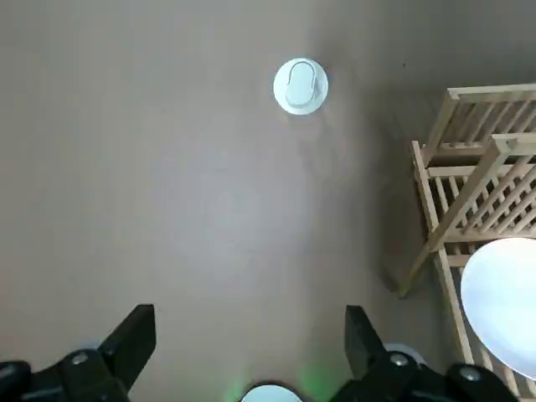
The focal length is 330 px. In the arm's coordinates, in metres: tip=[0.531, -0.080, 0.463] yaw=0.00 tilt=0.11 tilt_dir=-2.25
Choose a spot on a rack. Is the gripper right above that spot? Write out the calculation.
Rack: pixel (469, 193)
Going straight down, the gripper lands at: (285, 181)
Error right in the image ≈ 0.216 m
Error up in the image ≈ 0.018 m, ignoring height (the point only appears below the landing spot because of the viewpoint)
Image right, in the arm's axes = (cos(yaw), sin(yaw)) = (cos(0.00), sin(0.00)) = (1.000, 0.000)
Image up, in the arm's axes = (-sin(yaw), cos(yaw)) = (0.000, 1.000)
Move = error right × image right + error up × image up = 0.216 × (1.000, 0.000) + 0.018 × (0.000, 1.000) = (0.216, 0.018) m
Target = tip + move = (0.531, -0.080) + (0.216, 0.018) = (0.747, -0.062) m
Length of the move = √(0.216² + 0.018²) = 0.217 m
Lined up (within 0.02 m)? 0.217 ≥ 0.02, so no
